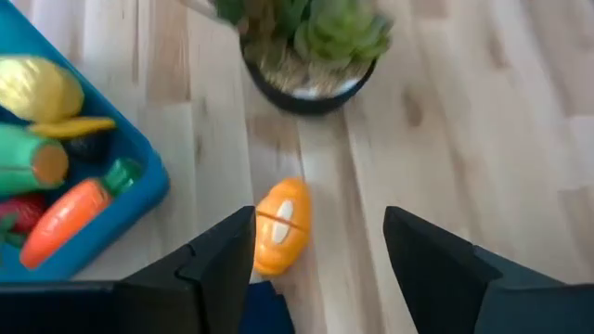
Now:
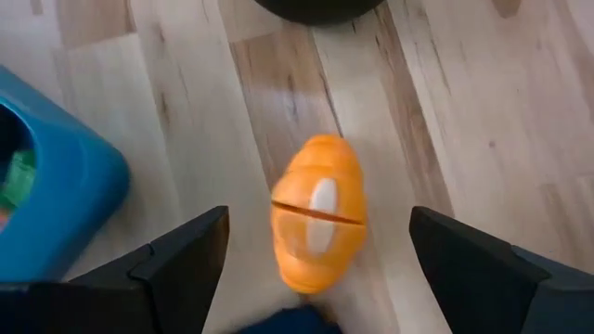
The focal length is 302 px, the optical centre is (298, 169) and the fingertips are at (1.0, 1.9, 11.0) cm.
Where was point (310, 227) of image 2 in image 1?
[275, 227]
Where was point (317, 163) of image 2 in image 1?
[285, 191]
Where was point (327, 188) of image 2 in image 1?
[288, 205]
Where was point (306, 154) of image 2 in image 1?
[280, 186]
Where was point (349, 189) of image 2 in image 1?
[300, 208]
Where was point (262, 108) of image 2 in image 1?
[258, 158]
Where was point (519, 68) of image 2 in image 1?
[416, 157]
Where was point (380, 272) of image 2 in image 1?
[315, 271]
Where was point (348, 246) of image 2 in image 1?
[295, 243]
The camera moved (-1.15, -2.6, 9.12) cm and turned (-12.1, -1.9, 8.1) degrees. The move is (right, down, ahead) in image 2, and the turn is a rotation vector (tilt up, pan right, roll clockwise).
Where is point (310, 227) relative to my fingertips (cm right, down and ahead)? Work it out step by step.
In image 1: (275, 227)
Lens distortion: small
With the camera's turn undone = (275, 227) rotated by (12.1, 1.9, -8.1) degrees = (289, 165)
Parallax in y = 165 − 227 = -62 px
Pixels from centre = 165 − 169 = -4 px
Depth = (focal length × move down − pixels from centre × move ahead) / parallax = (302 × (-2.6) − (-4) × 9.12) / (-62) = (-785.2 − (-36.48)) / (-62) = -748.72 / (-62) = 12.1 cm
Right of the camera = (x − centre x) × depth / focal length = (310 − 298) × 12.1 / 302 = 0.5 cm
Down from the camera = (y − centre y) × depth / focal length = (227 − 169) × 12.1 / 302 = 2.3 cm
From the fingertips = (right, down, depth) − fingertips = (0.5, 2.3, 12.1) − (1.0, 1.9, 11.0) = (-0.5, 0.4, 1.1) cm
Between the fingers? maybe
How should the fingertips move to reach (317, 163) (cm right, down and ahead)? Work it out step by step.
In image 1: (285, 191)
Lens distortion: small
With the camera's turn undone = (285, 191) rotated by (12.1, 1.9, -8.1) degrees = (294, 128)
Parallax in y = 128 − 163 = -35 px
Pixels from centre = 128 − 169 = -41 px
Depth = (focal length × move down − pixels from centre × move ahead) / parallax = (302 × (-2.6) − (-41) × 9.12) / (-35) = (-785.2 − (-373.92)) / (-35) = -411.28 / (-35) = 11.8 cm
Right of the camera = (x − centre x) × depth / focal length = (317 − 298) × 11.8 / 302 = 0.7 cm
Down from the camera = (y − centre y) × depth / focal length = (163 − 169) × 11.8 / 302 = -0.2 cm
From the fingertips = (right, down, depth) − fingertips = (0.7, -0.2, 11.8) − (1.0, 1.9, 11.0) = (-0.3, -2.1, 0.8) cm
Between the fingers? maybe
